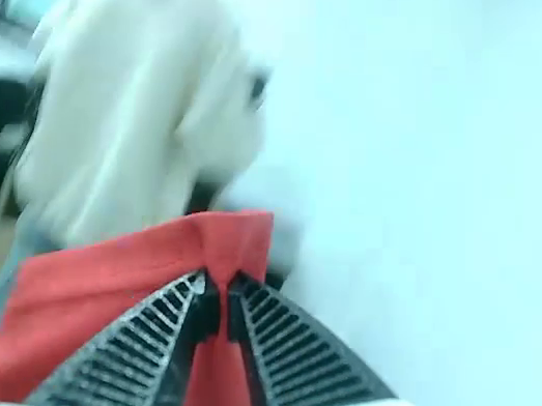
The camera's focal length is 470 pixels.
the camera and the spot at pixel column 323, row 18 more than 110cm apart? No.
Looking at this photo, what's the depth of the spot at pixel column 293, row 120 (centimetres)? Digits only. 74.8
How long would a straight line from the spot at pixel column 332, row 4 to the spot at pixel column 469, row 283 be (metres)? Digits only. 0.509
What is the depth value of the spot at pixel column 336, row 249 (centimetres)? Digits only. 62.5
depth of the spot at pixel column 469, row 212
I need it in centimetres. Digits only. 53.5
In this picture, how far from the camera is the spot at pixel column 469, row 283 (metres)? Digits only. 0.510
